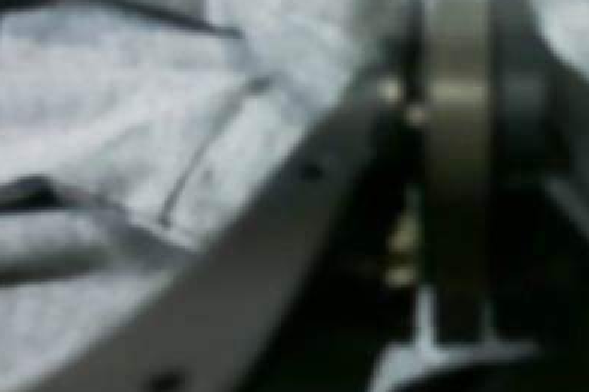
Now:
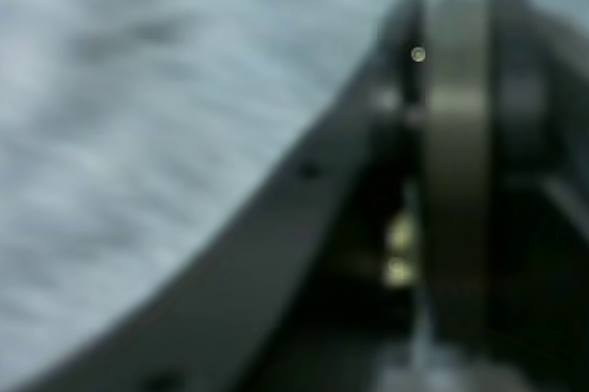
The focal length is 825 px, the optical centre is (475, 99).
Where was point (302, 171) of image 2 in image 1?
on the gripper
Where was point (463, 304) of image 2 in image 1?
on the gripper
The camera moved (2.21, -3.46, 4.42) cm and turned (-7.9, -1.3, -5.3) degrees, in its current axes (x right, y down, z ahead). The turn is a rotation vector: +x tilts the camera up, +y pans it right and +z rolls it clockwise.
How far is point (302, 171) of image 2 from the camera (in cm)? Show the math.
Match in image 1: it moves with the camera, so can't triangulate
Depth by eye ≈ 8.5 cm
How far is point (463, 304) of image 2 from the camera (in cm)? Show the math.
Match in image 1: it moves with the camera, so can't triangulate
Depth by eye ≈ 10.2 cm
